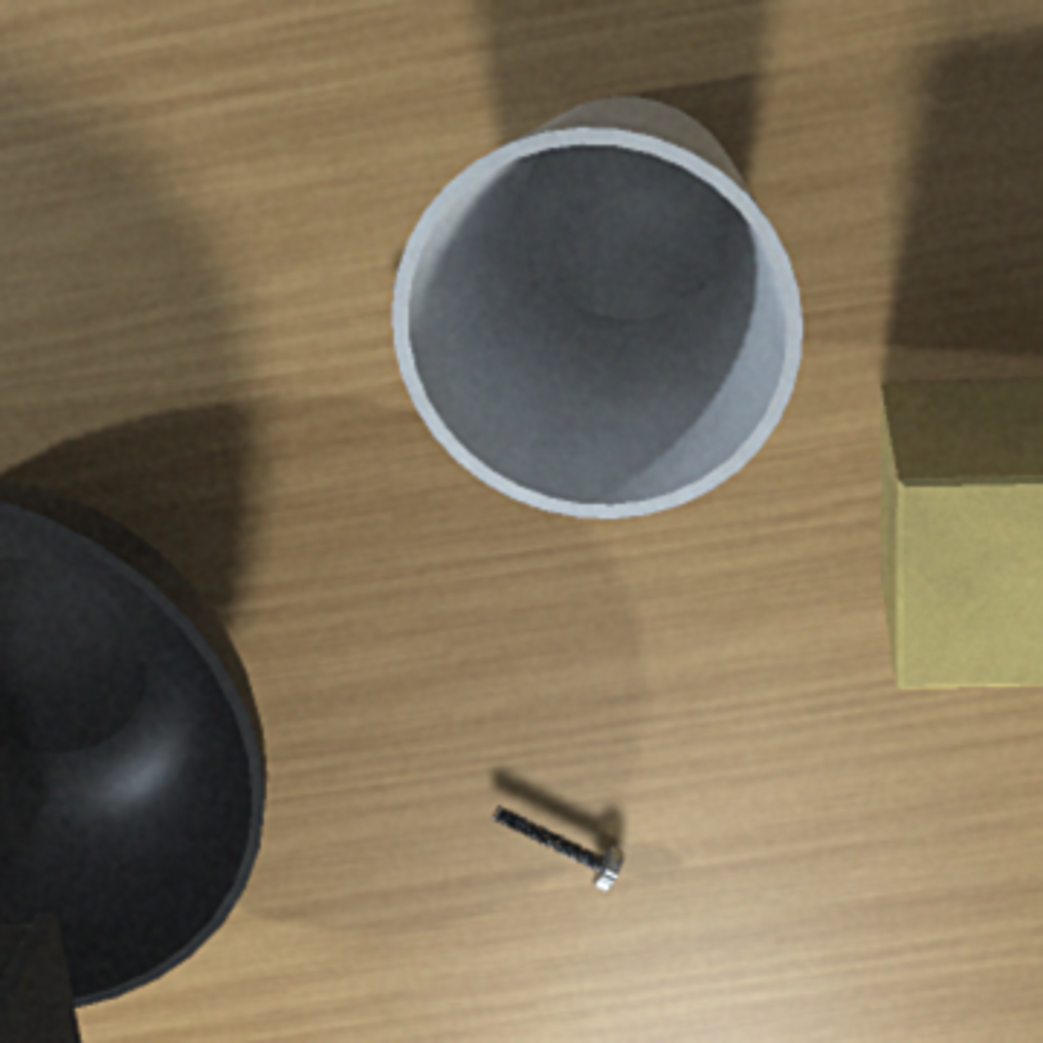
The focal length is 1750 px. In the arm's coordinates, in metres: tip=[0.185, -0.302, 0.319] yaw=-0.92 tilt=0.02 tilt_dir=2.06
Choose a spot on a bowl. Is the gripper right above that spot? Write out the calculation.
Bowl: at (13, 734)
Going straight down, the gripper lands at: (753, 227)
Gap right in the picture ≈ -0.201 m
Gap up in the picture ≈ -0.161 m
Picture right, in the arm's axes = (cos(yaw), sin(yaw)) = (cos(-0.92), sin(-0.92)) = (0.606, -0.796)
Picture up, in the arm's axes = (-sin(yaw), cos(yaw)) = (0.796, 0.606)
Move = gap right × picture right + gap up × picture up = -0.201 × (0.606, -0.796) + (-0.161) × (0.796, 0.606) = (-0.250, 0.062) m
Target = tip + move = (0.185, -0.302) + (-0.250, 0.062) = (-0.065, -0.240) m
Distance to move = √((-0.250)² + 0.062²) = 0.258 m
Lined up (within 0.02 m)? 0.258 ≥ 0.02, so no
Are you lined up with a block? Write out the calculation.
Block: at (1018, 534)
Going straight down, the gripper lands at: (753, 227)
Gap right in the picture ≈ 0.058 m
Gap up in the picture ≈ -0.072 m
Picture right, in the arm's axes = (cos(yaw), sin(yaw)) = (cos(-0.92), sin(-0.92)) = (0.606, -0.796)
Picture up, in the arm's axes = (-sin(yaw), cos(yaw)) = (0.796, 0.606)
Move = gap right × picture right + gap up × picture up = 0.058 × (0.606, -0.796) + (-0.072) × (0.796, 0.606) = (-0.022, -0.090) m
Target = tip + move = (0.185, -0.302) + (-0.022, -0.090) = (0.163, -0.392) m
Distance to move = √((-0.022)² + (-0.090)²) = 0.093 m
Lined up (within 0.02 m)? 0.093 ≥ 0.02, so no
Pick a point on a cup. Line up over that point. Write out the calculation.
Cup: at (601, 314)
Going straight down, the gripper lands at: (753, 227)
Gap right in the picture ≈ -0.037 m
Gap up in the picture ≈ -0.041 m
Picture right, in the arm's axes = (cos(yaw), sin(yaw)) = (cos(-0.92), sin(-0.92)) = (0.606, -0.796)
Picture up, in the arm's axes = (-sin(yaw), cos(yaw)) = (0.796, 0.606)
Move = gap right × picture right + gap up × picture up = -0.037 × (0.606, -0.796) + (-0.041) × (0.796, 0.606) = (-0.055, 0.005) m
Target = tip + move = (0.185, -0.302) + (-0.055, 0.005) = (0.130, -0.297) m
Distance to move = √((-0.055)² + 0.005²) = 0.055 m
Already lined up (within 0.02 m)? 0.055 ≥ 0.02, so no
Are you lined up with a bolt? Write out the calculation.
Bolt: at (569, 847)
Going straight down, the gripper lands at: (753, 227)
Gap right in the picture ≈ -0.050 m
Gap up in the picture ≈ -0.194 m
Picture right, in the arm's axes = (cos(yaw), sin(yaw)) = (cos(-0.92), sin(-0.92)) = (0.606, -0.796)
Picture up, in the arm's axes = (-sin(yaw), cos(yaw)) = (0.796, 0.606)
Move = gap right × picture right + gap up × picture up = -0.050 × (0.606, -0.796) + (-0.194) × (0.796, 0.606) = (-0.185, -0.078) m
Target = tip + move = (0.185, -0.302) + (-0.185, -0.078) = (0.000, -0.380) m
Distance to move = √((-0.185)² + (-0.078)²) = 0.201 m
Lined up (within 0.02 m)? 0.201 ≥ 0.02, so no
